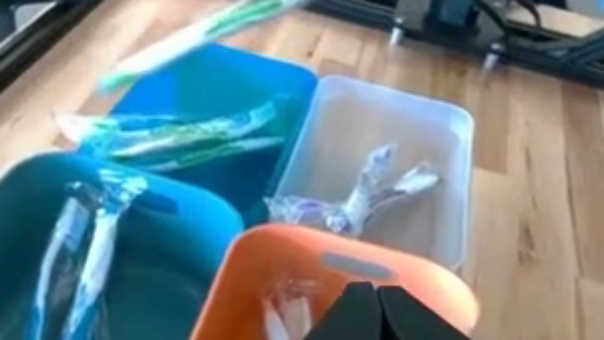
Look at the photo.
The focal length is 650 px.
Input: Tell me how far into the scene the surface at (588, 308) sits, measured from the camera. (in mm)
Output: 475 millimetres
Input: Does the surface at (244, 137) fall at a range of less than 1000 millimetres from the camera?
Output: yes
Input: Answer this for the image: the surface at (554, 174) closer to the camera than the surface at (149, 145)?
Output: no
Input: I'm wondering how far the surface at (244, 137) is from the surface at (43, 111). (in mm)
Output: 175 millimetres
Input: What is the direct line distance between the surface at (425, 121) and the surface at (149, 145), in mm?
Output: 230 millimetres
Input: What distance separates the surface at (43, 111) from the camera, in mm?
Output: 556 millimetres
Input: Is the surface at (192, 17) farther from the camera than the surface at (425, 121)?
Output: yes
